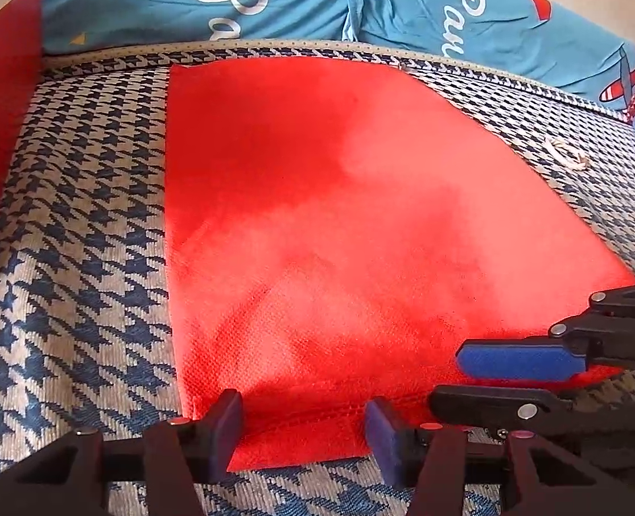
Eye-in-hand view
[request] What's the range from the camera to the spot at pixel (x=543, y=429)?
A. 5 centimetres
B. 11 centimetres
C. 2 centimetres
[reply] B
[request] The spot at pixel (x=90, y=17) is how far from the camera?
A. 58 centimetres
B. 36 centimetres
[reply] B
[request] Length of the straight line joining the spot at pixel (x=462, y=445) and the spot at pixel (x=453, y=76)?
A. 27 centimetres
B. 7 centimetres
C. 53 centimetres
D. 14 centimetres
[reply] C
[request] Of the spot at pixel (x=462, y=445) and the spot at pixel (x=453, y=76), which is a longer way from the camera?
A. the spot at pixel (x=453, y=76)
B. the spot at pixel (x=462, y=445)
[reply] A
[request] please estimate depth for the spot at pixel (x=168, y=276)
A. 64 centimetres
B. 35 centimetres
C. 19 centimetres
D. 11 centimetres
[reply] C
[request] Determine whether the spot at pixel (x=602, y=148) is positioned farther from the camera than the spot at pixel (x=120, y=32).
A. Yes
B. No
[reply] A
